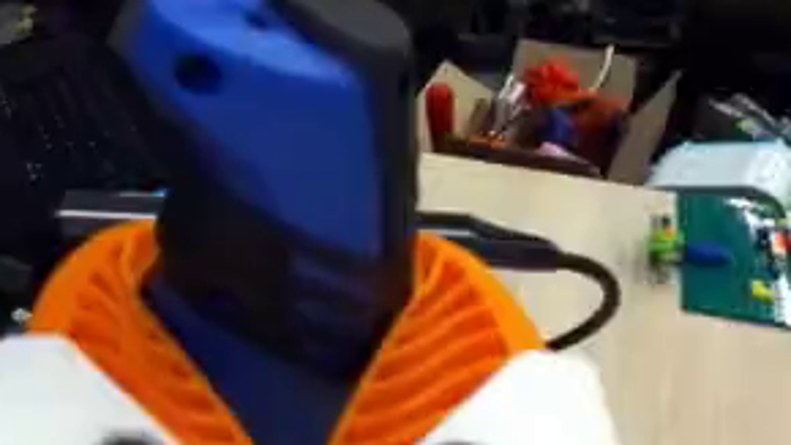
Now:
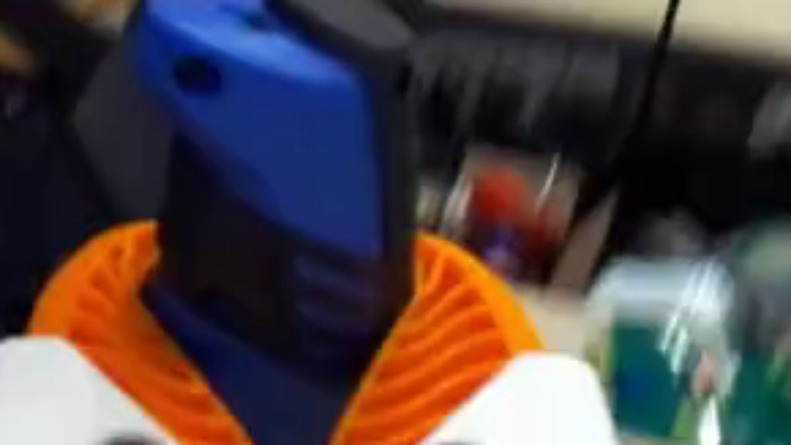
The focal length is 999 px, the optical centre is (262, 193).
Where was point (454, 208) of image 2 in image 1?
[507, 101]
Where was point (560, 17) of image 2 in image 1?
out of view
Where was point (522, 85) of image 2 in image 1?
out of view
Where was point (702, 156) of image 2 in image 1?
[765, 35]
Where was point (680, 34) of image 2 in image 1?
out of view
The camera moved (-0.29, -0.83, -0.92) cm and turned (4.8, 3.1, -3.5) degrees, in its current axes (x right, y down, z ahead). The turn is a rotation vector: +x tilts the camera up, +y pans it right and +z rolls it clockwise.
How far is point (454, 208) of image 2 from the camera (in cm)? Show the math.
Match in image 1: (507, 101)
Lens distortion: small
Without the rotation = (507, 101) rotated by (-4.8, -3.1, 3.5) degrees = (452, 199)
Parallax in y = 199 - 208 = -9 px, too small to triangulate
Depth ~ 113.0 cm
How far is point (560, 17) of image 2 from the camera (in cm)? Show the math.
Match in image 1: out of view, so can't triangulate
Depth ~ 186.5 cm
